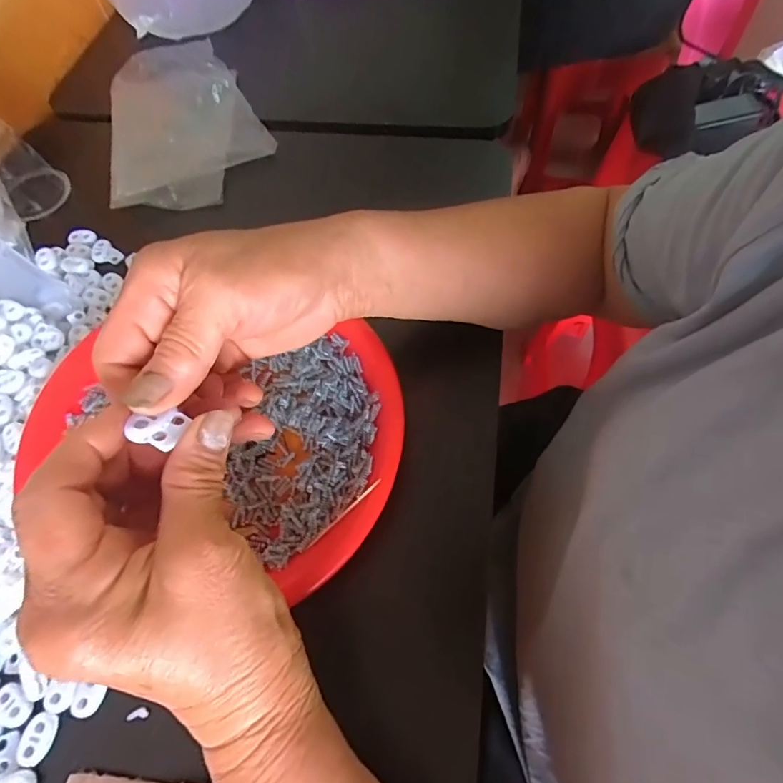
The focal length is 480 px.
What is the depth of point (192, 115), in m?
0.454
